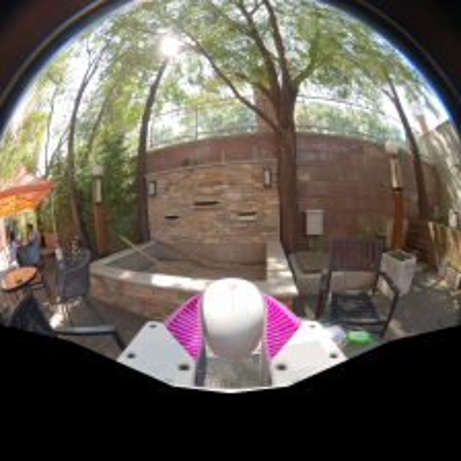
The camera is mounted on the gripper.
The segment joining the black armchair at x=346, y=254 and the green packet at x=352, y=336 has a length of 39.1 in.
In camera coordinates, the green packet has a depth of 15.4 in.
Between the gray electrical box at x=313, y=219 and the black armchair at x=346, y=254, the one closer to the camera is the black armchair.
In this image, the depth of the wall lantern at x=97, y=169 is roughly 101.5 in.
